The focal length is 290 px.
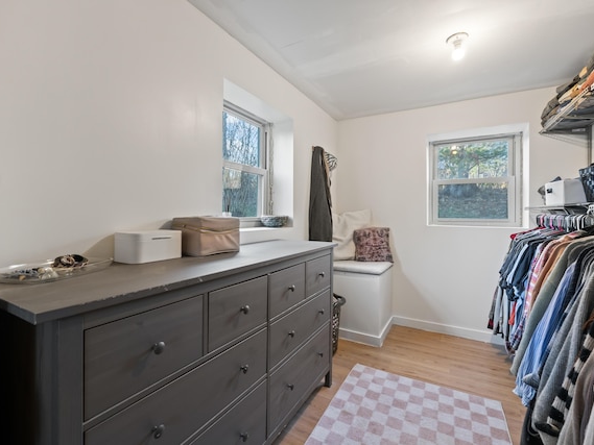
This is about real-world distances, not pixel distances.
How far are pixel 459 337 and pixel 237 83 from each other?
289 cm

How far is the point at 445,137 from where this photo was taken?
110 inches

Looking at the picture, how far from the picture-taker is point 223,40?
5.54ft

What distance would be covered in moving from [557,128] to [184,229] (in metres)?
2.88

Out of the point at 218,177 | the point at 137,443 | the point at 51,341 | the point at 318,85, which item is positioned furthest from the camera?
the point at 318,85

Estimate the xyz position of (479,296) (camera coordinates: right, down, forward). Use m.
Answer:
(1.69, 0.68, 2.63)

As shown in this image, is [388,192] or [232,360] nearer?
[232,360]

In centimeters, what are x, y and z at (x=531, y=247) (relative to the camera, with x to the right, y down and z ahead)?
(146, 16, 177)

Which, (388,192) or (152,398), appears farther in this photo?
(388,192)

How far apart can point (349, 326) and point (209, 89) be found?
2229 mm

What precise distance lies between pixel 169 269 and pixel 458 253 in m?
2.62

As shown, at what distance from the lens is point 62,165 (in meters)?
1.02

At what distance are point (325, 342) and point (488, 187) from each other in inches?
87.3

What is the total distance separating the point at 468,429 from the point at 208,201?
1891mm

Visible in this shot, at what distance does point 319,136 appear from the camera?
2.84 meters

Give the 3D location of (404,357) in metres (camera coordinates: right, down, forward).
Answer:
(0.87, 1.10, 2.31)

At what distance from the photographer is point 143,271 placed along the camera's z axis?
3.16ft

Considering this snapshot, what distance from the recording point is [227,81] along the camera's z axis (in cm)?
174

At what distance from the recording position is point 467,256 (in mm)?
2673

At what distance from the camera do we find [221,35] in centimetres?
167

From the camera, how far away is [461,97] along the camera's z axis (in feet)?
8.42

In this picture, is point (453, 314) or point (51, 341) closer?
point (51, 341)

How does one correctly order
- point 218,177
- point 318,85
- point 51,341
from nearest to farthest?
1. point 51,341
2. point 218,177
3. point 318,85
